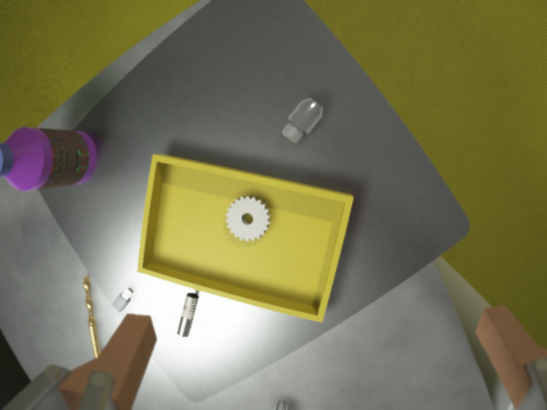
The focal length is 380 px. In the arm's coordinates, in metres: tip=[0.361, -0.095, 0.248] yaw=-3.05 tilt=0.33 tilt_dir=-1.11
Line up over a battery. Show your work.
Battery: pixel (187, 314)
Going straight down, the gripper lands at: (331, 216)
Gap right in the image ≈ -0.145 m
Gap up in the image ≈ -0.104 m
Image right, in the arm's axes = (cos(yaw), sin(yaw)) = (cos(-3.05), sin(-3.05)) = (-0.996, -0.091)
Image up, in the arm's axes = (-sin(yaw), cos(yaw)) = (0.091, -0.996)
Move = gap right × image right + gap up × image up = -0.145 × (-0.996, -0.091) + (-0.104) × (0.091, -0.996) = (0.135, 0.117) m
Target = tip + move = (0.361, -0.095) + (0.135, 0.117) = (0.496, 0.022) m
Length of the move = √(0.135² + 0.117²) = 0.179 m
Lined up already (within 0.02 m)? 0.179 ≥ 0.02, so no
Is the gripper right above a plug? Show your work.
Plug: pixel (303, 120)
Going straight down, the gripper lands at: (331, 216)
Gap right in the image ≈ -0.024 m
Gap up in the image ≈ 0.088 m
Image right, in the arm's axes = (cos(yaw), sin(yaw)) = (cos(-3.05), sin(-3.05)) = (-0.996, -0.091)
Image up, in the arm's axes = (-sin(yaw), cos(yaw)) = (0.091, -0.996)
Move = gap right × image right + gap up × image up = -0.024 × (-0.996, -0.091) + 0.088 × (0.091, -0.996) = (0.032, -0.085) m
Target = tip + move = (0.361, -0.095) + (0.032, -0.085) = (0.393, -0.180) m
Length of the move = √(0.032² + (-0.085)²) = 0.091 m
Lined up (within 0.02 m)? 0.091 ≥ 0.02, so no
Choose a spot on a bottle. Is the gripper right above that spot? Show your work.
Bottle: pixel (42, 158)
Going straight down, the gripper lands at: (331, 216)
Gap right in the image ≈ -0.254 m
Gap up in the image ≈ 0.060 m
Image right, in the arm's axes = (cos(yaw), sin(yaw)) = (cos(-3.05), sin(-3.05)) = (-0.996, -0.091)
Image up, in the arm's axes = (-sin(yaw), cos(yaw)) = (0.091, -0.996)
Move = gap right × image right + gap up × image up = -0.254 × (-0.996, -0.091) + 0.060 × (0.091, -0.996) = (0.258, -0.037) m
Target = tip + move = (0.361, -0.095) + (0.258, -0.037) = (0.619, -0.132) m
Length of the move = √(0.258² + (-0.037)²) = 0.261 m
Lined up (within 0.02 m)? 0.261 ≥ 0.02, so no
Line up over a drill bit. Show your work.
Drill bit: pixel (91, 318)
Going straight down, the gripper lands at: (331, 216)
Gap right in the image ≈ -0.280 m
Gap up in the image ≈ -0.130 m
Image right, in the arm's axes = (cos(yaw), sin(yaw)) = (cos(-3.05), sin(-3.05)) = (-0.996, -0.091)
Image up, in the arm's axes = (-sin(yaw), cos(yaw)) = (0.091, -0.996)
Move = gap right × image right + gap up × image up = -0.280 × (-0.996, -0.091) + (-0.130) × (0.091, -0.996) = (0.267, 0.155) m
Target = tip + move = (0.361, -0.095) + (0.267, 0.155) = (0.628, 0.060) m
Length of the move = √(0.267² + 0.155²) = 0.309 m
Lined up already (within 0.02 m)? 0.309 ≥ 0.02, so no
